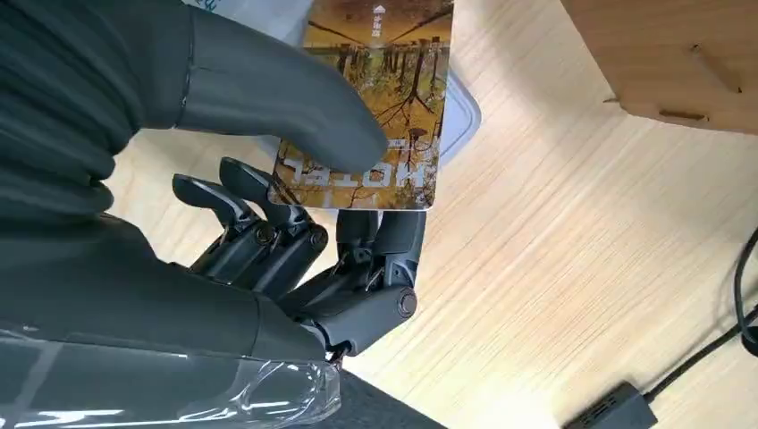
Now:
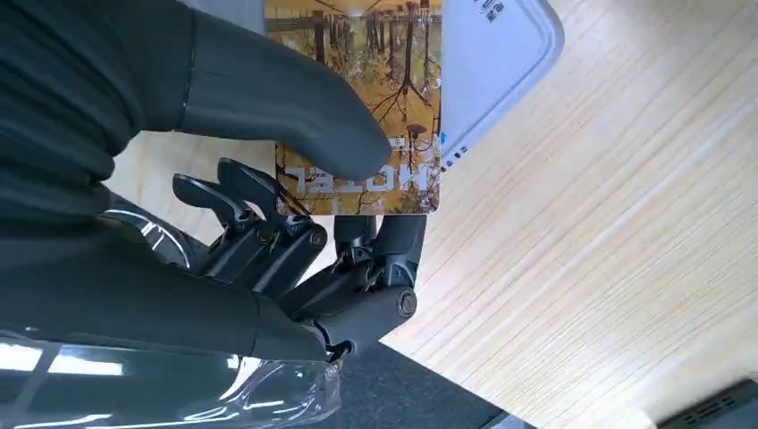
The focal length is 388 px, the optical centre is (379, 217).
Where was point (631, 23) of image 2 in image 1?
[525, 107]
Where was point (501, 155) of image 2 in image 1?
[436, 198]
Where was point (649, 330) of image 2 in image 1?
[552, 343]
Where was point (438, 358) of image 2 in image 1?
[382, 376]
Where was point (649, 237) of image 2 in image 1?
[547, 265]
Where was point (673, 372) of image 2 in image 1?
[572, 379]
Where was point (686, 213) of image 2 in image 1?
[572, 246]
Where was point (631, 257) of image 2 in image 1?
[535, 282]
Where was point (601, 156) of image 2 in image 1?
[509, 201]
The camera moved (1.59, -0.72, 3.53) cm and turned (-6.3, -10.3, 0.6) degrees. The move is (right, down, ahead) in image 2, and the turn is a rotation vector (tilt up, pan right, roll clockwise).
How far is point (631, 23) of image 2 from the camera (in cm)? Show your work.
Match in image 1: (525, 107)
Lens distortion: small
Corrected for the turn = (525, 107) rotated by (6.3, 10.3, -0.6) degrees = (618, 44)
Shift in y = 44 − 23 = 21 px
Pixels from centre = 44 − 217 = -173 px
Depth = (focal length × move down − pixels from centre × move ahead) / shift = (388 × (-0.72) − (-173) × 3.53) / 21 = (-279.36 − (-610.69)) / 21 = 331.33 / 21 = 15.8 cm
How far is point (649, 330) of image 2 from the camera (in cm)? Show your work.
Match in image 1: (552, 343)
Lens distortion: small
Corrected for the turn = (552, 343) rotated by (6.3, 10.3, -0.6) degrees = (638, 305)
Shift in y = 305 − 330 = -25 px
Pixels from centre = 305 − 217 = 88 px
Depth = (focal length × move down − pixels from centre × move ahead) / shift = (388 × (-0.72) − 88 × 3.53) / (-25) = (-279.36 − 310.64) / (-25) = -590 / (-25) = 23.6 cm
